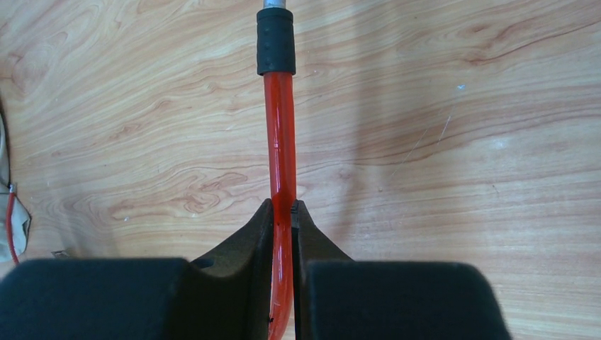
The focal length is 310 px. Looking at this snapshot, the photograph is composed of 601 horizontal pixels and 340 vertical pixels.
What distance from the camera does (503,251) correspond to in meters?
0.165

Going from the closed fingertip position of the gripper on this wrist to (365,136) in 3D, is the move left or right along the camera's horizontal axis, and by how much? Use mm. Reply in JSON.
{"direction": "right", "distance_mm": 48}

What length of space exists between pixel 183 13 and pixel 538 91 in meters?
0.239

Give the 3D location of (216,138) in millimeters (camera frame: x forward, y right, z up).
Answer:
(246, -66, 24)

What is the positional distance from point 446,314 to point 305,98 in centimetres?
18.2

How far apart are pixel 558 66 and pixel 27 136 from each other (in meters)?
0.550

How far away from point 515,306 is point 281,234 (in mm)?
140

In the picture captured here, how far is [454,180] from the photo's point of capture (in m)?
0.170

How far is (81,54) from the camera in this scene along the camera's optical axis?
0.310m

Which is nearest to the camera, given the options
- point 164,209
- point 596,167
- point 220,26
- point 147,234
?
point 596,167

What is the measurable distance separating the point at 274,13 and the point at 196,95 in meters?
0.155

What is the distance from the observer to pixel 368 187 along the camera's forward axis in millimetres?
194

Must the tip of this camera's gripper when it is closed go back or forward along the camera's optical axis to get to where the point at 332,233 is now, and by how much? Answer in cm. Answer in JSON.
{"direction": "forward", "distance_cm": 6.5}

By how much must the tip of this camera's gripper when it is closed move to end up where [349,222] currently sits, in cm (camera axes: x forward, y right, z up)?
(5.7, 4.1, -1.7)

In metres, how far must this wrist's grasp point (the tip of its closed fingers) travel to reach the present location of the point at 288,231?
0.013

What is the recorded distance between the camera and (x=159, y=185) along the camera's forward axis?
29.3cm

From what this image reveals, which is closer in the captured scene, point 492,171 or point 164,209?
point 492,171

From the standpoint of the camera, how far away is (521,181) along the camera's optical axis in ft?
0.508

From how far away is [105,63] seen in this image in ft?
0.964

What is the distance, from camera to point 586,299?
0.153 meters

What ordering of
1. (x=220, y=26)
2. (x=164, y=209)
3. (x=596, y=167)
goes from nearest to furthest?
(x=596, y=167), (x=220, y=26), (x=164, y=209)

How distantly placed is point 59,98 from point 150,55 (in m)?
0.170

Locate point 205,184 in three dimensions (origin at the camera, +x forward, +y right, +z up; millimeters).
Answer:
(263, -79, -14)

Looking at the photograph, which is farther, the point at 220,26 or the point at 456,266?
the point at 220,26

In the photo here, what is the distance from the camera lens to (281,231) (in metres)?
0.139

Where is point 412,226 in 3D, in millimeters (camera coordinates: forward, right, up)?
(186, 70, -36)
